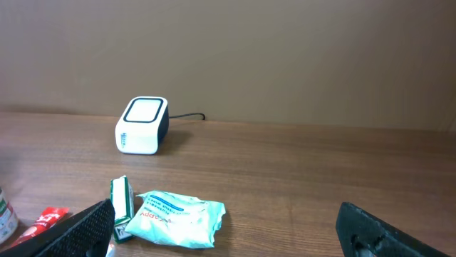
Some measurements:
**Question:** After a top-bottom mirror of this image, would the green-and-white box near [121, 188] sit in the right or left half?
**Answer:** left

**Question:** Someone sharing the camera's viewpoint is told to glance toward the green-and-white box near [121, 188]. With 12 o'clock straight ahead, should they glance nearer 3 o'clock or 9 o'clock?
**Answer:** 9 o'clock

